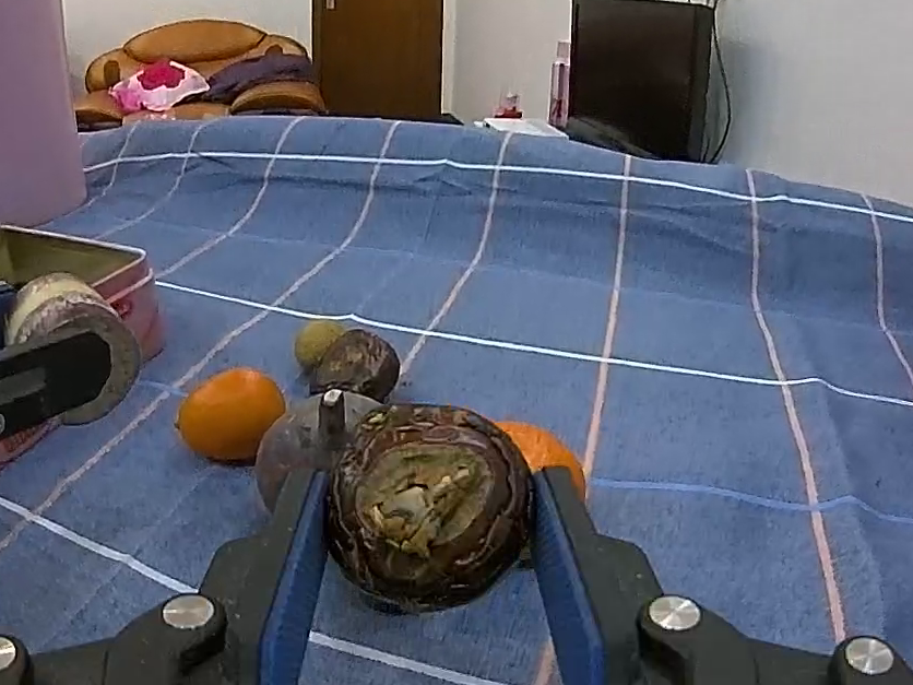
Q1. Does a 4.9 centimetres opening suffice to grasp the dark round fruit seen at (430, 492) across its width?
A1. Yes.

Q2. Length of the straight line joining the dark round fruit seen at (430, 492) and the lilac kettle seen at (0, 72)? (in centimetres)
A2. Looks like 52.4 centimetres.

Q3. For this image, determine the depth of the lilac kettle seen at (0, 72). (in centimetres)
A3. It's roughly 43.7 centimetres from the lens.

